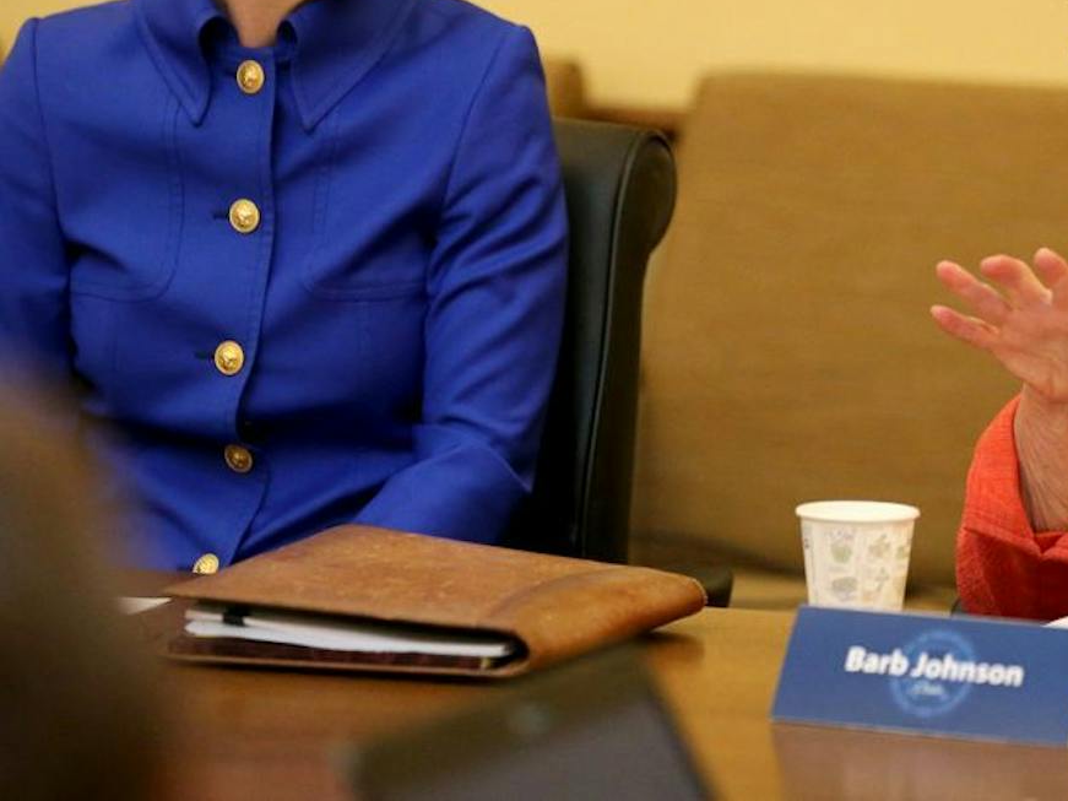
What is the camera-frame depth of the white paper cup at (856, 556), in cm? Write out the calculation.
Opposite edges: (794, 512), (919, 512)
Actual size across the view ≈ 7.1 cm
Size in the image = 919 - 794 = 125 px
Focal length ≈ 7770 px
Depth = focal length × actual size / size in the image = 7770 × 7.1 / 125 = 441.3 cm
